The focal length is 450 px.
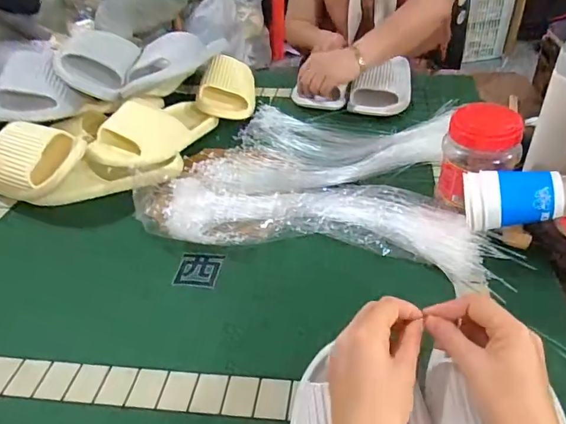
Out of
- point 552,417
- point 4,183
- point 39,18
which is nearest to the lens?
point 552,417

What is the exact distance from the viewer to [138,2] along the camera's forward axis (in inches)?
56.76

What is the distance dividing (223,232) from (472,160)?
0.328m

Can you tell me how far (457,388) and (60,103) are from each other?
692 mm

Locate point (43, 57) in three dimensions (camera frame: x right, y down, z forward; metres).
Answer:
(-0.404, -0.263, 0.795)

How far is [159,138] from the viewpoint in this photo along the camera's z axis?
74.1cm

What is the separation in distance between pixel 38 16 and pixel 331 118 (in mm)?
1125

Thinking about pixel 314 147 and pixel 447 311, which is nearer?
pixel 447 311

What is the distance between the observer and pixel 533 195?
0.472 metres

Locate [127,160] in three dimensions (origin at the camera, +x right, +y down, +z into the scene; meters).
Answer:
(-0.234, -0.079, 0.701)

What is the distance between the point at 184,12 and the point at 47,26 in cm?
42.4

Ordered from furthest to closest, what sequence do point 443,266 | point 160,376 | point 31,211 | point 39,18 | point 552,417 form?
point 39,18 → point 31,211 → point 443,266 → point 160,376 → point 552,417

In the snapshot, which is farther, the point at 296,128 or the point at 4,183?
the point at 296,128

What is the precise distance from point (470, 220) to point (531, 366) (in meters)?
0.215

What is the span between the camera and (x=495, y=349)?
0.325 meters

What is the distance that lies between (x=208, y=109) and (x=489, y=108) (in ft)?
1.660

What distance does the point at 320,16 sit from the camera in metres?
1.163

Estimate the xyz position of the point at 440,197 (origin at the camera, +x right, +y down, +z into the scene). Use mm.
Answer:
(218, -20, 603)

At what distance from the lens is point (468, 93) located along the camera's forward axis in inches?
35.45

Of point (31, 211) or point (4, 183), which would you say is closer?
point (4, 183)

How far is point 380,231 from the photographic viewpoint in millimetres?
555

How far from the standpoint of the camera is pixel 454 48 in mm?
1367

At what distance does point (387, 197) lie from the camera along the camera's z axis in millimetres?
565
